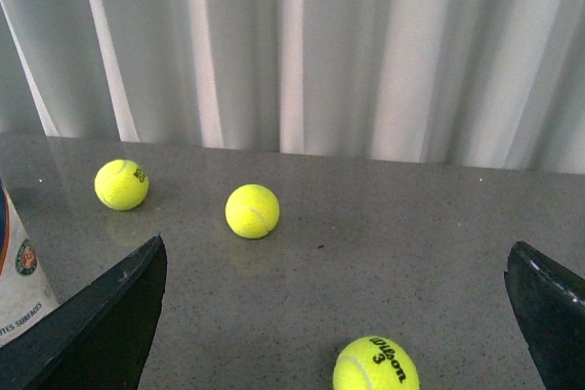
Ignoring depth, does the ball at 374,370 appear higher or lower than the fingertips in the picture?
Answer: lower
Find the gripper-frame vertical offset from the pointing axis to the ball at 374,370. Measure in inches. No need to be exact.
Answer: down by 8 inches
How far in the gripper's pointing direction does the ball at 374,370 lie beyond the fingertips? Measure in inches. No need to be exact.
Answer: about 4 inches
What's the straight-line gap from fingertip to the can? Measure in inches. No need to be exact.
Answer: about 11 inches
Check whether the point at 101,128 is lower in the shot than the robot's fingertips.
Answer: no
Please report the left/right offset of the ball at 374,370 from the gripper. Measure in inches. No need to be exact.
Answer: right by 2 inches
